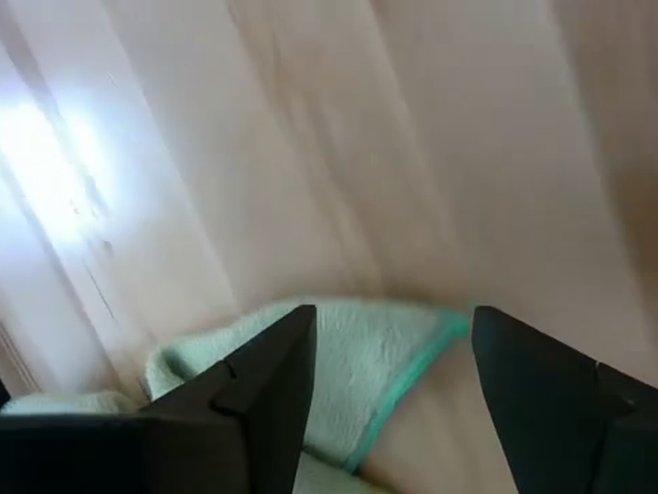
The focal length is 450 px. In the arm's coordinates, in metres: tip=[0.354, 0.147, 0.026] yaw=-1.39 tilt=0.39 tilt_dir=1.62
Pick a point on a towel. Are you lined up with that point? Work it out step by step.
Towel: at (381, 338)
Where the gripper would land: (437, 280)
Offset right in the image: about -0.016 m
Offset up in the image: about -0.020 m
Image right, in the arm's axes = (cos(yaw), sin(yaw)) = (cos(-1.39), sin(-1.39)) = (0.180, -0.984)
Image up, in the arm's axes = (-sin(yaw), cos(yaw)) = (0.984, 0.180)
Move = offset right * image right + offset up * image up = -0.016 * (0.180, -0.984) + (-0.020) * (0.984, 0.180) = (-0.023, 0.012) m
Target = tip + move = (0.354, 0.147) + (-0.023, 0.012) = (0.331, 0.159) m
Distance to move = sqrt((-0.023)^2 + 0.012^2) = 0.026 m
Lined up (within 0.02 m)? 0.026 >= 0.02, so no
